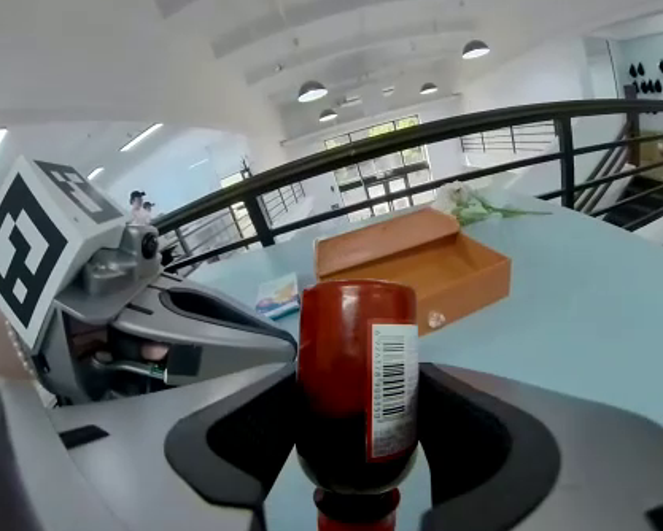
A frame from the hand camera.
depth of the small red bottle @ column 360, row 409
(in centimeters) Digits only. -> 8.5
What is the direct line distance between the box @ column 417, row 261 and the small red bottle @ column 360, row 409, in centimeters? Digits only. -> 33.9
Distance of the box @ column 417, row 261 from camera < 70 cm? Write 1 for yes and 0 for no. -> 1
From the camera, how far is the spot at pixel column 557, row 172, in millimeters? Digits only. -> 840
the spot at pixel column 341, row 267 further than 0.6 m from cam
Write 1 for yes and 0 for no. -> 0
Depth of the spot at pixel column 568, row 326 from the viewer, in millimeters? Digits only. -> 189
